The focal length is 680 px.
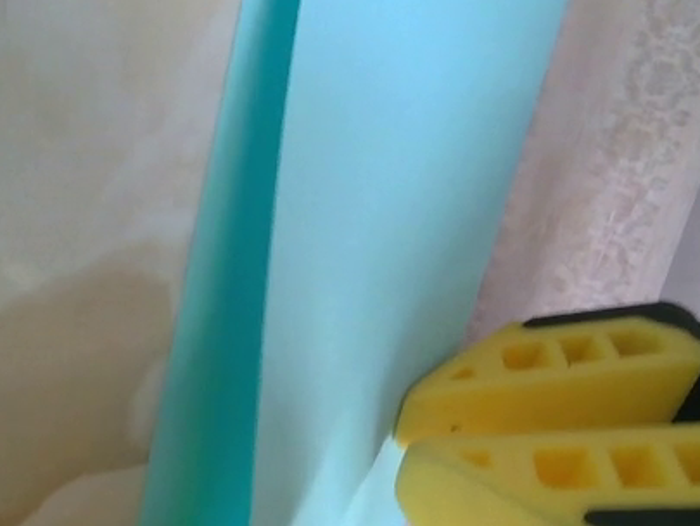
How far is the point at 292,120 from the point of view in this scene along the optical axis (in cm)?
8.4

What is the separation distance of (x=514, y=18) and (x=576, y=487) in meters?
0.085

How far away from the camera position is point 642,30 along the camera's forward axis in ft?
0.723

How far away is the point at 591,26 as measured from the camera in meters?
0.175

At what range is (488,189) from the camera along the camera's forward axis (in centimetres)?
14.7

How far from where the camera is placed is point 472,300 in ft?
0.532

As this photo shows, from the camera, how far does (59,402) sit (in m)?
0.066

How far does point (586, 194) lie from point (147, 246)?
0.188 meters

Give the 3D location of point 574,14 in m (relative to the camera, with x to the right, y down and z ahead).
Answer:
(0.051, -0.056, 0.162)

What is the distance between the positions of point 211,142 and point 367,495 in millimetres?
95

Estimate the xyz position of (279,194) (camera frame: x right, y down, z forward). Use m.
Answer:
(-0.009, -0.008, 0.086)

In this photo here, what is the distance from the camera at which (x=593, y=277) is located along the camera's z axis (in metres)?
0.288

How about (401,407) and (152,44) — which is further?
(401,407)

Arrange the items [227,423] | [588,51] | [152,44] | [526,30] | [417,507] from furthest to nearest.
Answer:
[588,51] → [526,30] → [417,507] → [227,423] → [152,44]

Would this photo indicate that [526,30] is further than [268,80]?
Yes

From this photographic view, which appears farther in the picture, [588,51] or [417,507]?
[588,51]

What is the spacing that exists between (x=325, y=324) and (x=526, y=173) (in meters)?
0.083

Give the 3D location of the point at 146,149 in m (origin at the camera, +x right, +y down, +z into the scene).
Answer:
(-0.020, -0.011, 0.067)

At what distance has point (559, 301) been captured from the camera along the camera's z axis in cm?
24.6

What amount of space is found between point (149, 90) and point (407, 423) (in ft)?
0.297

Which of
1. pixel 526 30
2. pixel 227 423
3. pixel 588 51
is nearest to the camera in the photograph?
pixel 227 423

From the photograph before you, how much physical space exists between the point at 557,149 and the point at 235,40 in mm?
131

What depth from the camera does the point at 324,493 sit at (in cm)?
12.4
